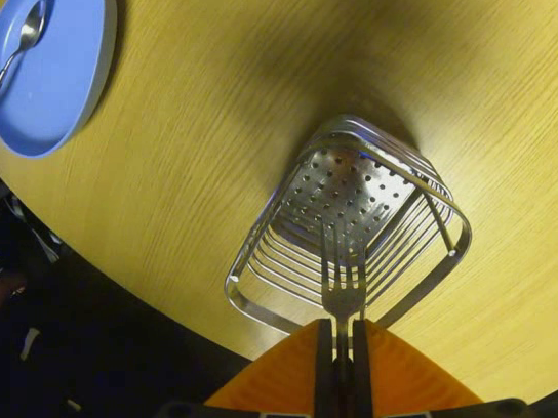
[request] Which is nearer in depth, pixel <325, 383> or pixel <463, 118>?
[reply] Pixel <325, 383> is in front.
[request] Pixel <547, 16>: how much farther than pixel <314, 371>? No need to be exact.
[reply] Depth difference is 2 centimeters.
[request] depth of pixel <143, 127>
No need to be exact.
[reply] It's 24 centimeters away.
[request] what's the real distance pixel <314, 371> to pixel <463, 118>
No need to be exact.
[reply] About 17 centimeters apart.
[request] Any idea how far pixel <143, 127> is from pixel <325, 383>? No need to be exact.
[reply] That's roughly 23 centimeters.
